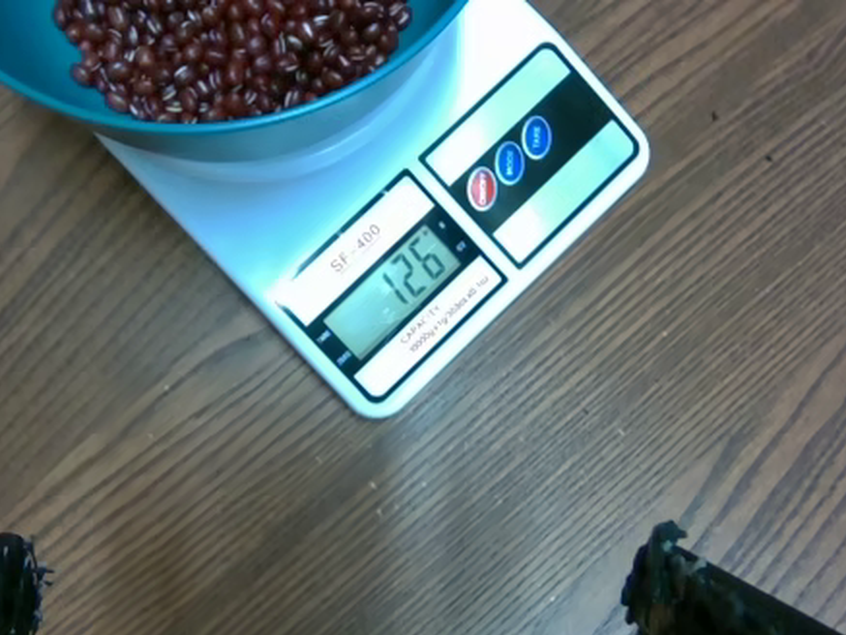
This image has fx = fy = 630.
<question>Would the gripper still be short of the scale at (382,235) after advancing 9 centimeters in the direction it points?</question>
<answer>Yes</answer>
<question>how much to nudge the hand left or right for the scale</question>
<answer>Right: 1.4 centimeters</answer>
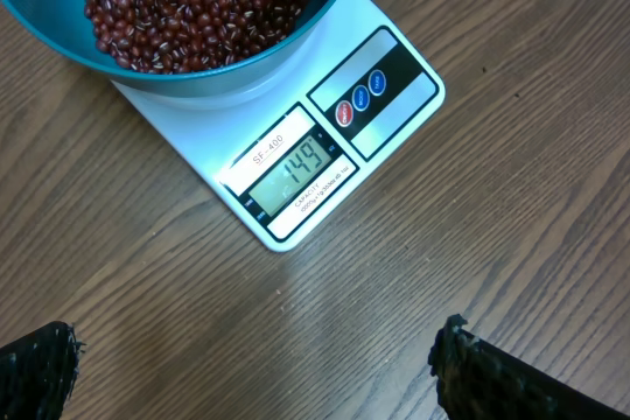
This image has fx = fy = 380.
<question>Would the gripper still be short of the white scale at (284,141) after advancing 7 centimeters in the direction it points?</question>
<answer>Yes</answer>
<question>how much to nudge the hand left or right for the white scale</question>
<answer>Right: 1.4 centimeters</answer>
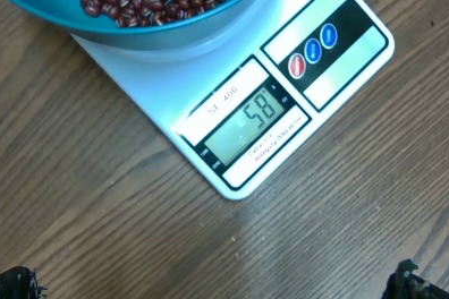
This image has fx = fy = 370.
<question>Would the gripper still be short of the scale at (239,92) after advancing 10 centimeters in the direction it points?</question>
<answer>Yes</answer>
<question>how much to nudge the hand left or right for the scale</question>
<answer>Right: 1.4 centimeters</answer>
